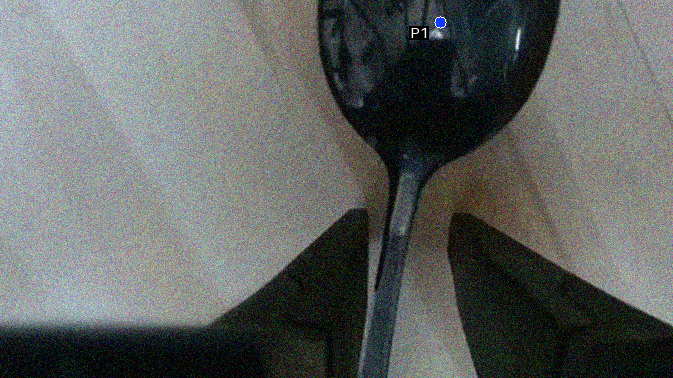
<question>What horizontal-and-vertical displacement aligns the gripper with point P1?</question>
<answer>It needs 1 mm to the right and 48 mm up.</answer>
